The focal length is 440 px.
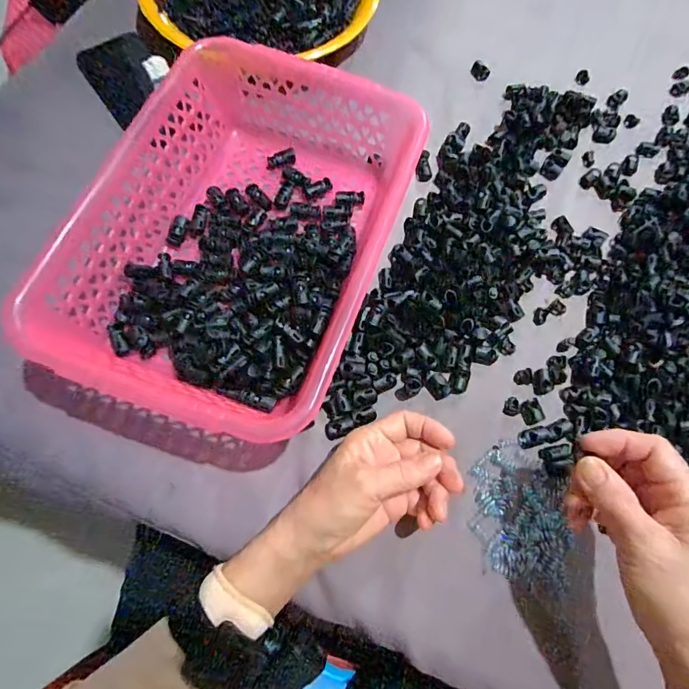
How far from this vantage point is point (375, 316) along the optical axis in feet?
1.21

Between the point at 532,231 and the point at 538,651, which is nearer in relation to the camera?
the point at 538,651

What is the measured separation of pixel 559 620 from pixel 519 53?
566mm

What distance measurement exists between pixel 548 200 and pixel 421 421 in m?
0.26

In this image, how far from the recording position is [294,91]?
0.40m

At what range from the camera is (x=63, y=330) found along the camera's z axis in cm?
33.5

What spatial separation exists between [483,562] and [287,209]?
33.8 centimetres

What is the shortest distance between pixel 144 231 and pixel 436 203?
257 millimetres

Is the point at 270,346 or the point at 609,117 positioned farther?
the point at 609,117

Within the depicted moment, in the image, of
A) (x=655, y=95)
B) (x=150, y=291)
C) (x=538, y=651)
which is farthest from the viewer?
(x=655, y=95)

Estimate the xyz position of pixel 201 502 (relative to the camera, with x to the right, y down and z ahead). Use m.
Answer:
(-0.108, 0.120, 0.344)

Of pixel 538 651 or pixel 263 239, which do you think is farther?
pixel 263 239

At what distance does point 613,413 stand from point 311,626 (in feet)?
0.90

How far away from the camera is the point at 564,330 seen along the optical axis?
0.38 metres

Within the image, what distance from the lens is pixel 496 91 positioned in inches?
18.79

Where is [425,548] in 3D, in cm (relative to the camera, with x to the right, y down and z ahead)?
(6.0, 15.2, 32.4)

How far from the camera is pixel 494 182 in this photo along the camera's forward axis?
1.367 ft

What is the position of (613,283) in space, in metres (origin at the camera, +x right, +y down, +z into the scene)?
(0.245, -0.055, 0.387)

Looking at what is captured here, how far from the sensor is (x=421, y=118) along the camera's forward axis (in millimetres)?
367

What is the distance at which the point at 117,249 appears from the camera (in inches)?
14.36

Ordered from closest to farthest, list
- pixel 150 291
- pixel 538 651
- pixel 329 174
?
pixel 538 651 → pixel 150 291 → pixel 329 174

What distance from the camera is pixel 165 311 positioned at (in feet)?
1.21

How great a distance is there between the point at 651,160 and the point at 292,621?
537mm
